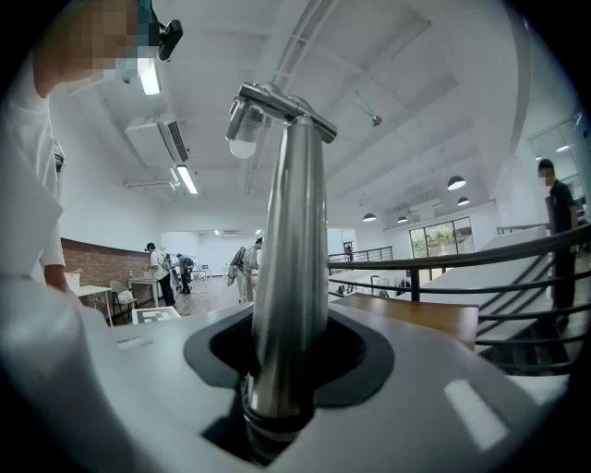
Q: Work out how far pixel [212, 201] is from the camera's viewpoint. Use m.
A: I'd say 4.177 metres.
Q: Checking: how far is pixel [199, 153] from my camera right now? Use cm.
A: Estimated at 247.7 centimetres.
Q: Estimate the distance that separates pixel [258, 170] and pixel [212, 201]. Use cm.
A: I'd say 199.5 centimetres.
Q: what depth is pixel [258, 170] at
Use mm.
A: Close to 3397 millimetres.
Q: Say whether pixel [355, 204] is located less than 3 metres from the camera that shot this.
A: Nope.
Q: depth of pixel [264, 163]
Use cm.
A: I'd estimate 334.8 centimetres.
